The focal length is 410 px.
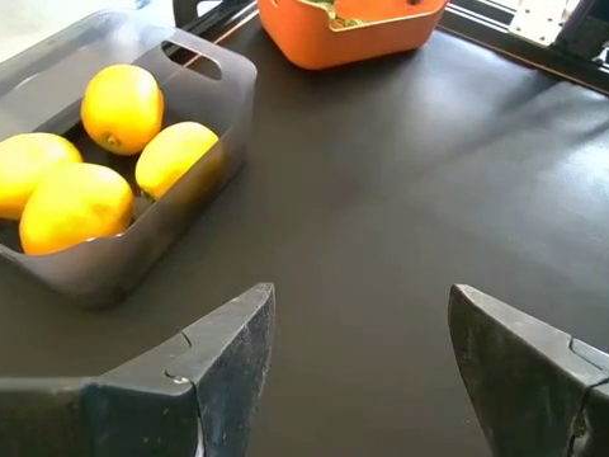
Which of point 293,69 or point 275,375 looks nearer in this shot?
point 275,375

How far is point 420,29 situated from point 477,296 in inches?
16.40

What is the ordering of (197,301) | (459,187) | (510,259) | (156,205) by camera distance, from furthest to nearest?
(459,187)
(510,259)
(197,301)
(156,205)

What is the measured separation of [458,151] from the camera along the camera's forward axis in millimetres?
378

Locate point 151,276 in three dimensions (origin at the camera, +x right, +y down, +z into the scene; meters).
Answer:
(-0.103, 0.032, 0.283)

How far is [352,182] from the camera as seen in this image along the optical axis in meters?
0.35

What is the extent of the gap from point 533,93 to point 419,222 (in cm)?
24.2

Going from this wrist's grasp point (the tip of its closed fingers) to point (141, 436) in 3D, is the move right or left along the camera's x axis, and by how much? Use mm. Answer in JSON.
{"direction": "left", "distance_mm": 34}

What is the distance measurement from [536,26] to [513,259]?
13.42 inches

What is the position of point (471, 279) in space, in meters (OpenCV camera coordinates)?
(0.125, 0.039, 0.301)

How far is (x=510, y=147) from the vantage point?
386 mm

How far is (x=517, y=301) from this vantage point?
11.56 inches

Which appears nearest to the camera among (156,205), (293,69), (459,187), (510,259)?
(156,205)

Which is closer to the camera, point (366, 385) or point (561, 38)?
point (366, 385)

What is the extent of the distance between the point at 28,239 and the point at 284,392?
0.562ft

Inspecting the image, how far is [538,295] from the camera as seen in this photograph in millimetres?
297

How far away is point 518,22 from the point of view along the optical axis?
1.600 feet

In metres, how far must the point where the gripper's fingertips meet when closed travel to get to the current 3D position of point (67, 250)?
0.16

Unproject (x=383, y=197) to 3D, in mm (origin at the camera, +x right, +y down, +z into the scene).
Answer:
(66, -26, 339)

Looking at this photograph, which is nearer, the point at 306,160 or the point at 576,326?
the point at 576,326

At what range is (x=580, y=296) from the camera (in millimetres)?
300

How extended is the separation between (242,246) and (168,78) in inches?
6.15

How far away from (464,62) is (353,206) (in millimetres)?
257

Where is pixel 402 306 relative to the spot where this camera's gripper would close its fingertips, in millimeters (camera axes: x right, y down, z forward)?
(53, 35, 176)

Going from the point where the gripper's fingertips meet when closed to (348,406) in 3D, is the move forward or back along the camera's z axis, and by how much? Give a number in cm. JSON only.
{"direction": "forward", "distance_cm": 13.6}

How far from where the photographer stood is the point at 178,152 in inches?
11.21

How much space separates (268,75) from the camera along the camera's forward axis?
0.42m
